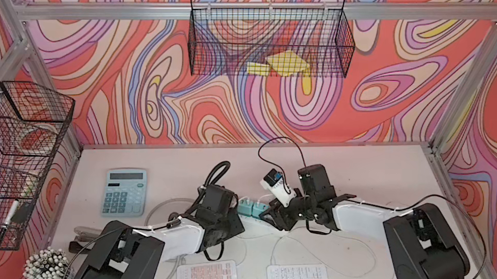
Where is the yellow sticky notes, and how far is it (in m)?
(288, 61), 0.926 m
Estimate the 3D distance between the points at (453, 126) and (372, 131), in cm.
24.0
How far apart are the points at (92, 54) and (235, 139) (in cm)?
49.8
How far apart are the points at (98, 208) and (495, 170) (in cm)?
107.7
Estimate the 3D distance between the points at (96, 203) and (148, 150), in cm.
26.1
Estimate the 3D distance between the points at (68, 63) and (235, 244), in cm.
67.3
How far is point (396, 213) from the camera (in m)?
0.627
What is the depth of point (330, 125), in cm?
121.7
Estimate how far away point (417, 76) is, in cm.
109.0
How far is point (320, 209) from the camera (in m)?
0.799
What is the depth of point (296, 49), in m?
1.029
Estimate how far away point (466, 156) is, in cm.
111.5
